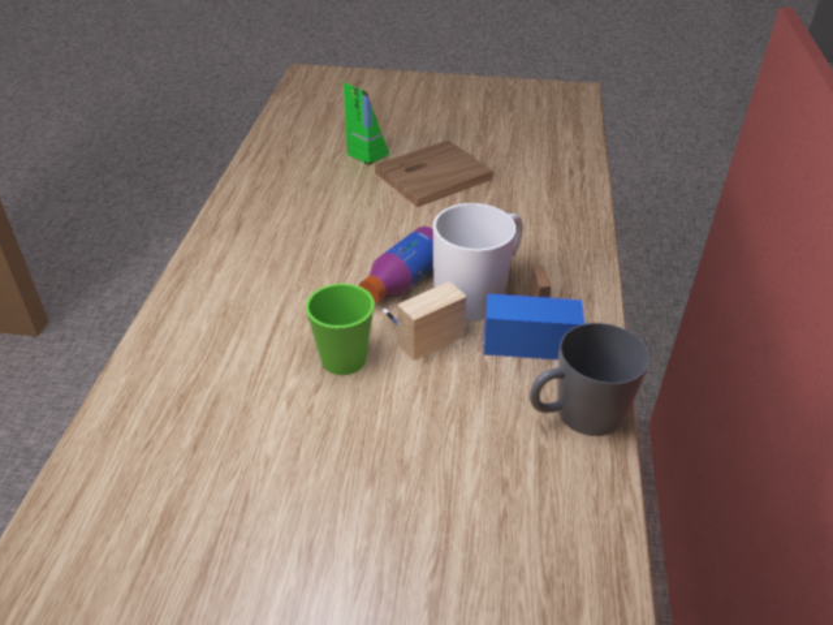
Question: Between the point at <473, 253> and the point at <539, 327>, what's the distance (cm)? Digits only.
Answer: 10.3

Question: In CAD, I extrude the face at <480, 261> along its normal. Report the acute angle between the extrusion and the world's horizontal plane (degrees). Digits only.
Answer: 1

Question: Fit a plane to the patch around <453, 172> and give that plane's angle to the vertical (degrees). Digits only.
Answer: 90

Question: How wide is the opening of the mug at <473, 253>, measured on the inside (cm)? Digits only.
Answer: 8.4

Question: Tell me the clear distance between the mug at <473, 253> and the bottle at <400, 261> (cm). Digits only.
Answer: 1.1

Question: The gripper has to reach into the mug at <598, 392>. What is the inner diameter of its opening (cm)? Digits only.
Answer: 7.9

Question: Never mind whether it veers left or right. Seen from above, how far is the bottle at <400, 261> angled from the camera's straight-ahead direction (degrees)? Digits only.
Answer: 37

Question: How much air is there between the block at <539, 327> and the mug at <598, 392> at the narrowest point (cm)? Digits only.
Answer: 3.1

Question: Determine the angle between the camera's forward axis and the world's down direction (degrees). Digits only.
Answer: 49

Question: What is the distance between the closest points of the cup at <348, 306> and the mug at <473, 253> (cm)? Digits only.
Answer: 9.5

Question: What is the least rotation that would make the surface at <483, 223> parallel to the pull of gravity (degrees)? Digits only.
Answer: 1

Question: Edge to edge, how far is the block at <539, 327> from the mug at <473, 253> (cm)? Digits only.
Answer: 1.4

